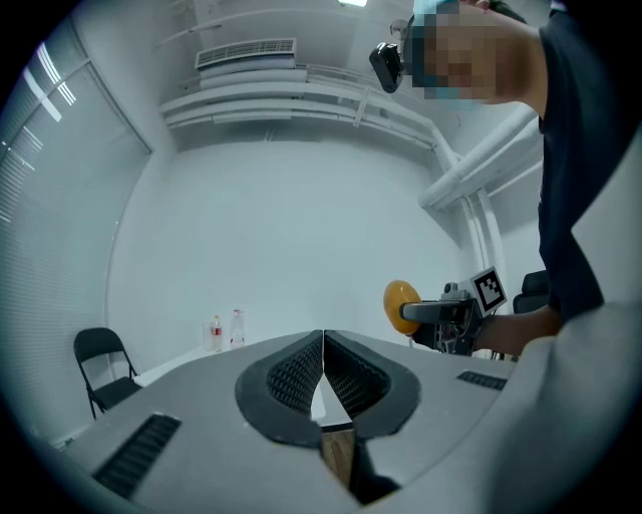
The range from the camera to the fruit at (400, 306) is 20.3 cm.
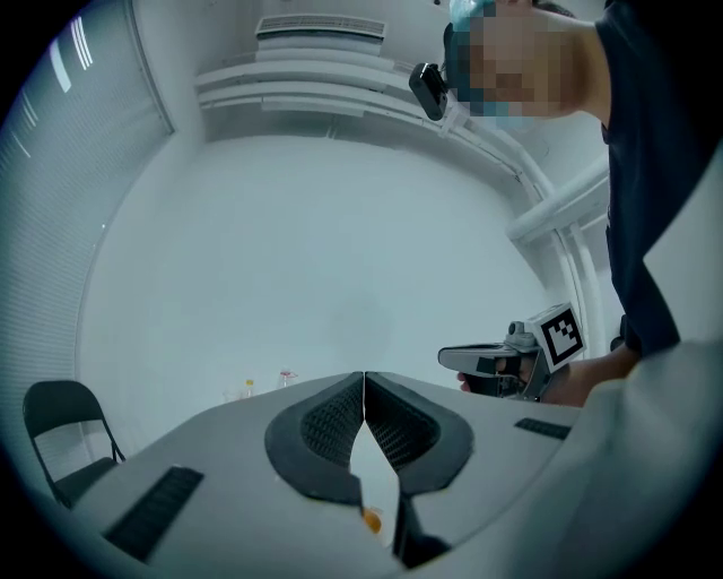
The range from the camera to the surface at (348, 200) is 98.7 cm.
